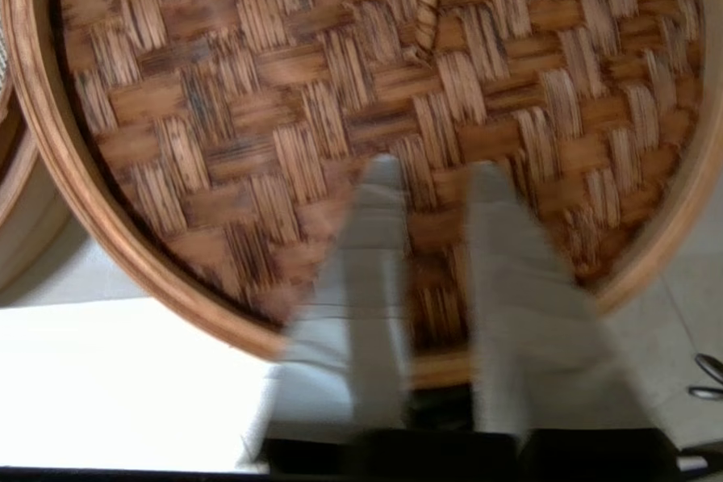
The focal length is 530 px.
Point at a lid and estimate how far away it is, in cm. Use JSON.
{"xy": [373, 63], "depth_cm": 18.9}
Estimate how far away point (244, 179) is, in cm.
18.5
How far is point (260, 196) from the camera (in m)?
0.185
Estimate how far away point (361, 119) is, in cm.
18.9
